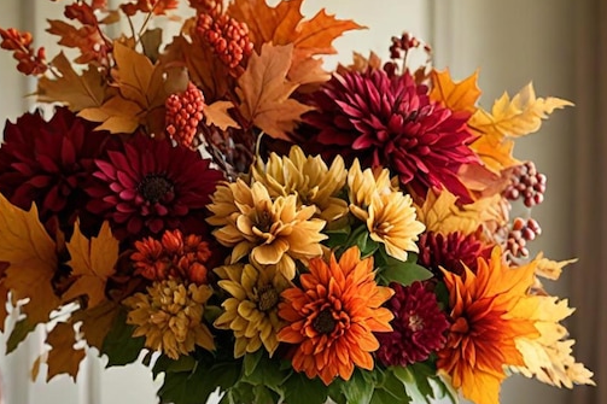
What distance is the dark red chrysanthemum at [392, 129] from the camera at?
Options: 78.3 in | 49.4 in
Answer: 78.3 in
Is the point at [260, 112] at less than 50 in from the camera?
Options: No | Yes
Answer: No
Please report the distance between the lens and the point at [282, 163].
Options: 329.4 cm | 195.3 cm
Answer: 195.3 cm
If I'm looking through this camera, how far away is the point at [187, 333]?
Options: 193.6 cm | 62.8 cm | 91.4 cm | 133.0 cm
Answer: 193.6 cm
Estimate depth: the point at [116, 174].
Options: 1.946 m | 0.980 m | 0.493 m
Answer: 1.946 m
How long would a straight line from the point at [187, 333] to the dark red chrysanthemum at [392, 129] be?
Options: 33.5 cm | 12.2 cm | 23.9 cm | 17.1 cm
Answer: 33.5 cm
